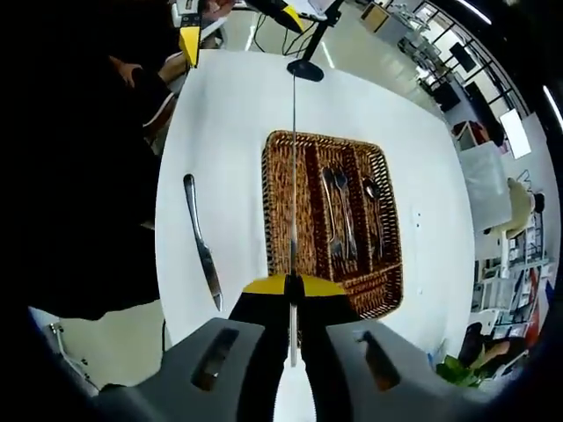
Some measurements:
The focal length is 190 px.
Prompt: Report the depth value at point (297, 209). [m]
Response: Point (297, 209) sits about 0.32 meters away.

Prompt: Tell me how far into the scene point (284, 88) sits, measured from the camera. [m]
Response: It's 0.39 meters away.

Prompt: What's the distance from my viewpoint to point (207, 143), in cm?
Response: 30 centimeters or so.

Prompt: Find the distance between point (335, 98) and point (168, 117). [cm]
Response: They're about 61 centimeters apart.

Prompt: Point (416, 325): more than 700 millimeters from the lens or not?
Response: no

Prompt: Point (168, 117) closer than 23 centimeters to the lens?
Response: no

